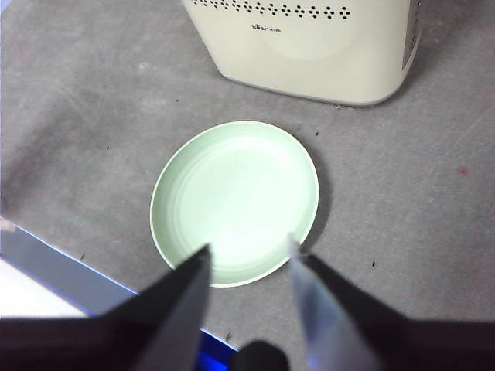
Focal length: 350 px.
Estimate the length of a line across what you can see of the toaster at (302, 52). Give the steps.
True size: about 23.4 cm
Opposite edges: (209, 52), (415, 52)
Apparent size = 415 - 209 = 206 px
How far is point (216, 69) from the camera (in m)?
0.50
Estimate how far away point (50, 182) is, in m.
0.50
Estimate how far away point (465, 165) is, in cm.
35.5
